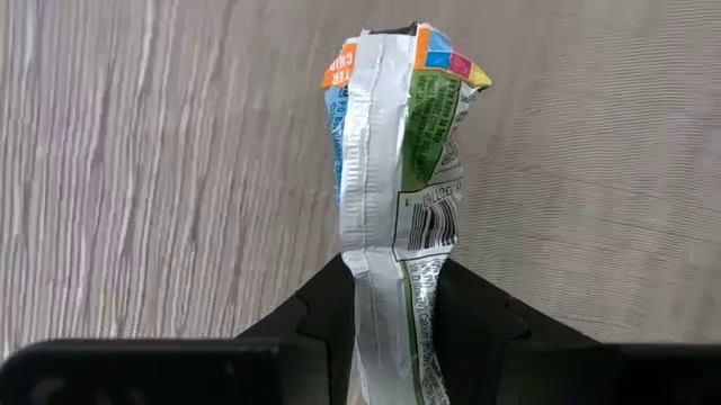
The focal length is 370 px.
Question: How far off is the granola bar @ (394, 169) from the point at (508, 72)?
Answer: ~7.8 cm

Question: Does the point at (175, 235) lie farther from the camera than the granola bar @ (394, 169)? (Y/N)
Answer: Y

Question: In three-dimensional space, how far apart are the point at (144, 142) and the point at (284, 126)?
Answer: ~4.9 cm

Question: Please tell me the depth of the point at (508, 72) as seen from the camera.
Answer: ~13.5 cm

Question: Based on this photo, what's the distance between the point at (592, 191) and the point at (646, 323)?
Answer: ~7.2 cm

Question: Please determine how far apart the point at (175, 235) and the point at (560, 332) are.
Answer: ~12.7 cm

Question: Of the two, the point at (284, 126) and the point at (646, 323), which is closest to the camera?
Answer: the point at (284, 126)

